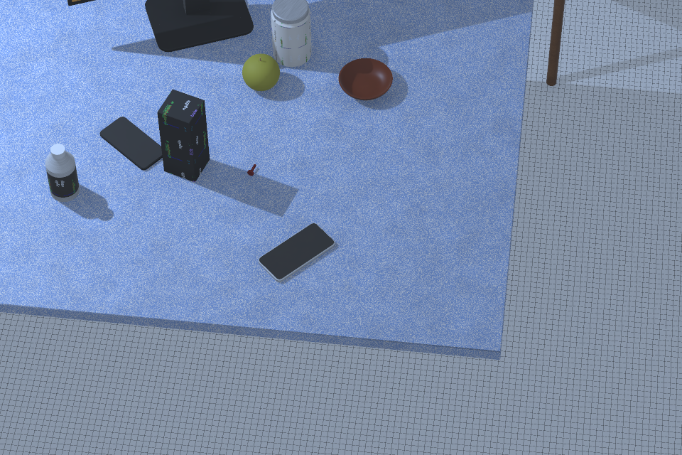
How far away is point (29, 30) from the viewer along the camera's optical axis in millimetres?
4889

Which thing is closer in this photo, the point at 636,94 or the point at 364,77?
the point at 364,77

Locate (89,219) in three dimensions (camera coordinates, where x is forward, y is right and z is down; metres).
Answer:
(4.561, -0.525, -0.017)

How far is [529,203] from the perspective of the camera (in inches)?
224.29

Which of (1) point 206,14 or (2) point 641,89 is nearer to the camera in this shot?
(1) point 206,14

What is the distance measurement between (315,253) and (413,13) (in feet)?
2.33

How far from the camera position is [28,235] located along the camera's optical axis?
4.54 metres

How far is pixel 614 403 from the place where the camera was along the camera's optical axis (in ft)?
17.45

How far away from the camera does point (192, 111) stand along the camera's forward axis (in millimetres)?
4483

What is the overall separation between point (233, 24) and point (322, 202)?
0.54 metres

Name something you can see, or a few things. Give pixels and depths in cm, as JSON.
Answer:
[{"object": "bowl", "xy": [365, 79], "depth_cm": 478.5}, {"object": "jar", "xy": [291, 32], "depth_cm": 471.8}]

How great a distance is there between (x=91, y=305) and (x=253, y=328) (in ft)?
1.10

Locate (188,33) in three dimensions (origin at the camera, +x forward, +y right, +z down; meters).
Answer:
(4.864, -0.340, -0.432)

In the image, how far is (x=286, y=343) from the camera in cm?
543.6

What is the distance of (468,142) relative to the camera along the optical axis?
15.348 feet

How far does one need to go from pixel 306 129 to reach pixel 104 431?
1.04 m

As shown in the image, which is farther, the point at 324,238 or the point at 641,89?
the point at 641,89

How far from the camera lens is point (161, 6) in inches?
193.57
